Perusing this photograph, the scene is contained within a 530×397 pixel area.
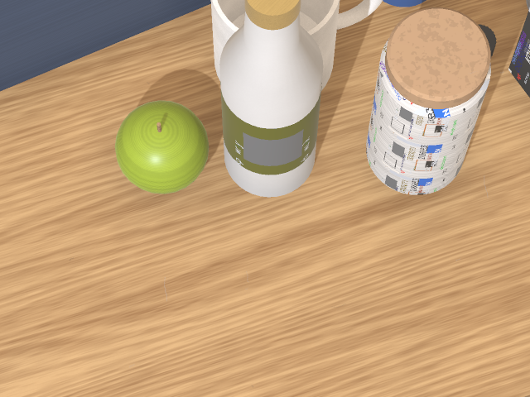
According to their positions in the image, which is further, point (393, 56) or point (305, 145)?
point (305, 145)

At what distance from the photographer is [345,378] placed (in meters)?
1.007

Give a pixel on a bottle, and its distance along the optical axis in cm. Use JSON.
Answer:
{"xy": [270, 99], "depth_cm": 91.2}

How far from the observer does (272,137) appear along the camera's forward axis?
37.58 inches

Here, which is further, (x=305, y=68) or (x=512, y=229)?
(x=512, y=229)

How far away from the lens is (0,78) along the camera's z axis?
105.9 cm

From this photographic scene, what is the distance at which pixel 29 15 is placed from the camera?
1001 millimetres

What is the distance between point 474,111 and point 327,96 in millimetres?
158

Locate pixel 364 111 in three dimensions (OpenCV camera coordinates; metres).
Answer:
(0.066, -0.058, 1.071)

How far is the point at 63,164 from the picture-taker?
105.7 cm

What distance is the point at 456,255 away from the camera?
1.036 meters

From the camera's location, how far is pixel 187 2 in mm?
1080

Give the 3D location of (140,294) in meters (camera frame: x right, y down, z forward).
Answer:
(-0.079, 0.061, 1.026)

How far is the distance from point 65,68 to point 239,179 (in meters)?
0.146

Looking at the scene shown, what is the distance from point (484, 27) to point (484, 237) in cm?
14.4

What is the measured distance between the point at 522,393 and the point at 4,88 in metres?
0.393

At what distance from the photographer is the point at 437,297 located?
1.026 m

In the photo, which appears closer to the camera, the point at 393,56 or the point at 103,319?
the point at 393,56
